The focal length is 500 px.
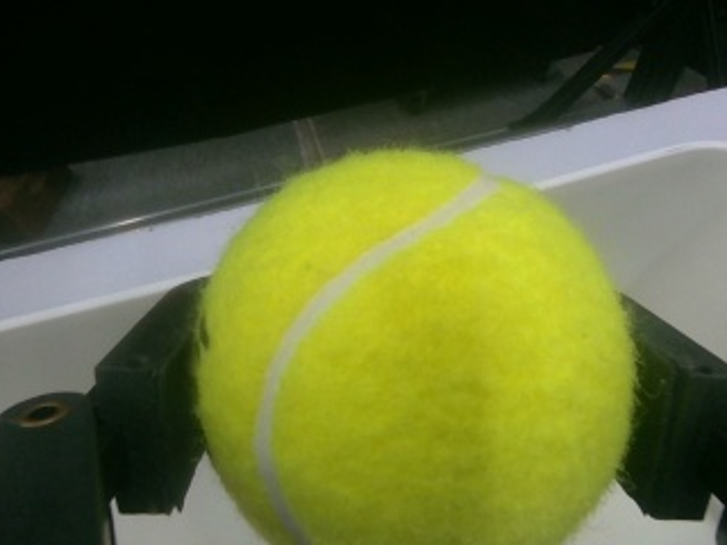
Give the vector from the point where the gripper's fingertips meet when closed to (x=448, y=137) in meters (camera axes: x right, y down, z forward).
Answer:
(0.222, -0.367, 1.215)

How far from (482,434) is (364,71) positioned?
3.797 ft

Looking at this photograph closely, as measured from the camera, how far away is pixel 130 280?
0.784 ft

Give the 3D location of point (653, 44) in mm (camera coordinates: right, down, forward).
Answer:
(702, -554, 1217)

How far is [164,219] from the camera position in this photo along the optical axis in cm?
116.4

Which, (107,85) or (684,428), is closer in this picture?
(684,428)

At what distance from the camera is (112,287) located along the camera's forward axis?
23.7cm

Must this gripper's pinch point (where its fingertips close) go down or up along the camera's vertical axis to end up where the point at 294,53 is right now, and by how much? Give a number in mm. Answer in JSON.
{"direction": "up", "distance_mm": 464}

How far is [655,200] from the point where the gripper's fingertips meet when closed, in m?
0.099

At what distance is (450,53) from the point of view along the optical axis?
1145 millimetres

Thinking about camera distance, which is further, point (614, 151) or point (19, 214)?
point (19, 214)

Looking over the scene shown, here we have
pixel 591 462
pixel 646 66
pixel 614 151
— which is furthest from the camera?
pixel 646 66

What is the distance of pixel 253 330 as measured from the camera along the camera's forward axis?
6.2cm

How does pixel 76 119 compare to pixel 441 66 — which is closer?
pixel 76 119

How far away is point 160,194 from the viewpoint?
1.216 m

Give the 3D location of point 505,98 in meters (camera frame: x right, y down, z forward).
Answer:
(0.402, -0.494, 1.417)

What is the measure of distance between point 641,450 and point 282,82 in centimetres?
111.7

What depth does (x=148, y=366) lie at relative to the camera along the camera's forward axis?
66 millimetres

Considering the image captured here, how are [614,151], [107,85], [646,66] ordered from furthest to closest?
[646,66] → [107,85] → [614,151]

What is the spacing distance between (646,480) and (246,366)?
6.2cm

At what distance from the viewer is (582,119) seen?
136.3 cm

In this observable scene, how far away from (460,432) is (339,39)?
3.610 ft

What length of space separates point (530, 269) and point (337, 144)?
1.286 m

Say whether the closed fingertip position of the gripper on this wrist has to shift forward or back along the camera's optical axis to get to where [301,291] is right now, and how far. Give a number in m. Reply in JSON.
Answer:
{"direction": "back", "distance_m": 0.053}

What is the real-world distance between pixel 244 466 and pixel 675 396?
2.38 inches

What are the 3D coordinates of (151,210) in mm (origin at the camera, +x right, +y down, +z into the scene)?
(-519, -152, 1185)

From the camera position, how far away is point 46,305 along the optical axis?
0.758ft
